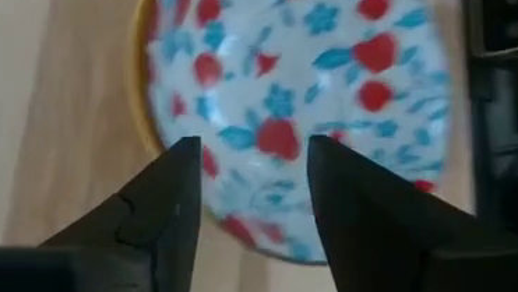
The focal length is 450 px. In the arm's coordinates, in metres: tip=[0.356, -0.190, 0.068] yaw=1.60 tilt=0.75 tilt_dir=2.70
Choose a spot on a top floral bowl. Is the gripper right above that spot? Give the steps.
Top floral bowl: at (296, 53)
Going straight down, the gripper lands at: (168, 184)
Gap right in the picture ≈ 0.052 m
Gap up in the picture ≈ 0.056 m
Picture right, in the arm's axes = (cos(yaw), sin(yaw)) = (cos(1.60), sin(1.60)) = (-0.029, 1.000)
Picture up, in the arm's axes = (-sin(yaw), cos(yaw)) = (-1.000, -0.029)
Move = gap right × picture right + gap up × picture up = 0.052 × (-0.029, 1.000) + 0.056 × (-1.000, -0.029) = (-0.058, 0.050) m
Goal = tip + move = (0.356, -0.190) + (-0.058, 0.050) = (0.298, -0.140) m
Distance to move = √((-0.058)² + 0.050²) = 0.077 m
Lined up (within 0.02 m)? 0.077 ≥ 0.02, so no
